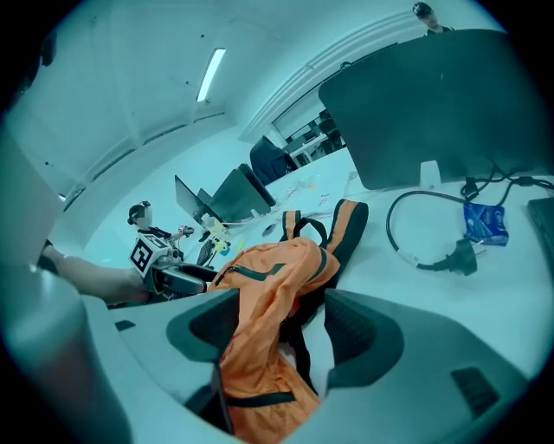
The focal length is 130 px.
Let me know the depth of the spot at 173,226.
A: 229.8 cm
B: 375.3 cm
A
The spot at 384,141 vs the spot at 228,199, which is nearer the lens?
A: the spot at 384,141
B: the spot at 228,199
A
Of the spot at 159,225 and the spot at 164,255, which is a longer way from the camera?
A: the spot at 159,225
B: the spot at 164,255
A
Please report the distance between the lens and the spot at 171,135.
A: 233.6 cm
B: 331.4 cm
A
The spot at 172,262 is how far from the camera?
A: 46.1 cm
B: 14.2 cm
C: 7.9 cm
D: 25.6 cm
D
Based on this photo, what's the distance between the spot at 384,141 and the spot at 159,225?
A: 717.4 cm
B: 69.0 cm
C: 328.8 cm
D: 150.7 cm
C
